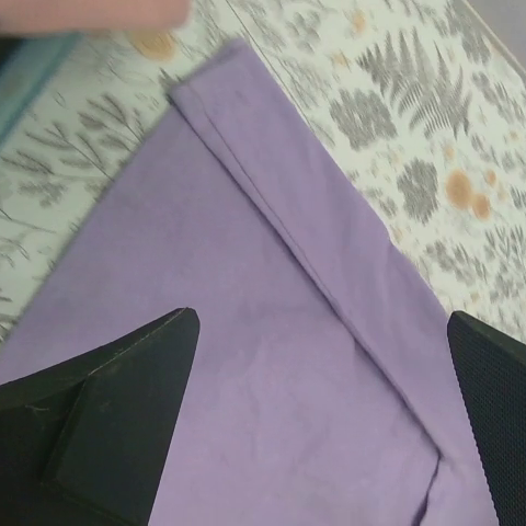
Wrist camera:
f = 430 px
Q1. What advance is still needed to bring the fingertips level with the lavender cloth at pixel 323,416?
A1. 5 cm

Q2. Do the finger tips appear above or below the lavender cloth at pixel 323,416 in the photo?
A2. above

